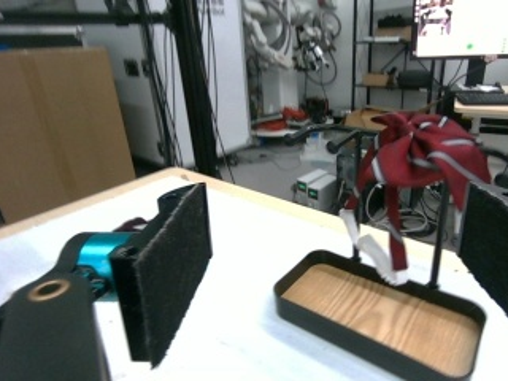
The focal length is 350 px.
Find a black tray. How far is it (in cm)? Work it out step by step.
Position in the image: (380, 315)
Endpoints: (276, 283), (477, 354)
Size in the image = sqrt((477 - 276)^2 + (354 - 283)^2) = 213 px
True size ≈ 20.4 cm
Distance from the camera = focal length * true size / size in the image = 350 * 20.4 / 213 = 33.5 cm
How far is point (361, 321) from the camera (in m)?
0.351
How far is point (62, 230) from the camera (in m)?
0.556
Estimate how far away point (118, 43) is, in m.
2.084
